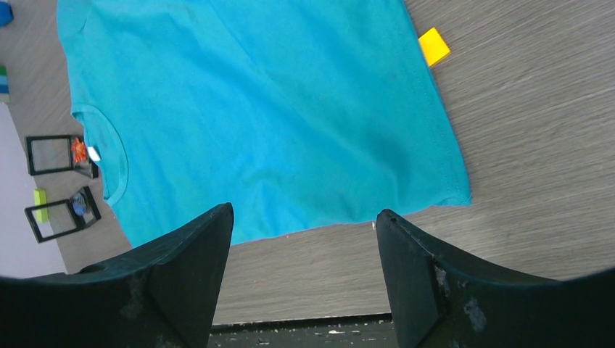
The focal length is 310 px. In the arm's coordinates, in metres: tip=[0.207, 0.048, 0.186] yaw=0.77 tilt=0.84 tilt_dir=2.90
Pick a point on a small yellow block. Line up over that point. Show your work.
Small yellow block: pixel (434, 47)
Spot straight below the gripper: (397, 163)
Gap right in the picture ~ 0.026 m
Gap up in the picture ~ 0.100 m
Picture right, in the arm's axes = (cos(yaw), sin(yaw)) = (cos(0.77), sin(0.77)) = (0.718, 0.696)
Picture up, in the arm's axes = (-sin(yaw), cos(yaw)) = (-0.696, 0.718)
Move = gap right * picture right + gap up * picture up = 0.026 * (0.718, 0.696) + 0.100 * (-0.696, 0.718) = (-0.051, 0.090) m
New position = tip + move = (0.207, 0.048) + (-0.051, 0.090) = (0.156, 0.138) m
Length of the move = sqrt((-0.051)**2 + 0.090**2) = 0.103 m
Lined up already (within 0.02 m)? 0.103 >= 0.02, so no
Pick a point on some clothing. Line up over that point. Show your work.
Clothing: pixel (259, 105)
Spot straight below the gripper: (397, 163)
Gap right in the picture ~ -0.160 m
Gap up in the picture ~ 0.053 m
Picture right, in the arm's axes = (cos(yaw), sin(yaw)) = (cos(0.77), sin(0.77)) = (0.718, 0.696)
Picture up, in the arm's axes = (-sin(yaw), cos(yaw)) = (-0.696, 0.718)
Move = gap right * picture right + gap up * picture up = -0.160 * (0.718, 0.696) + 0.053 * (-0.696, 0.718) = (-0.152, -0.073) m
New position = tip + move = (0.207, 0.048) + (-0.152, -0.073) = (0.055, -0.025) m
Length of the move = sqrt((-0.152)**2 + (-0.073)**2) = 0.169 m
Lined up already (within 0.02 m)? 0.169 >= 0.02, so no
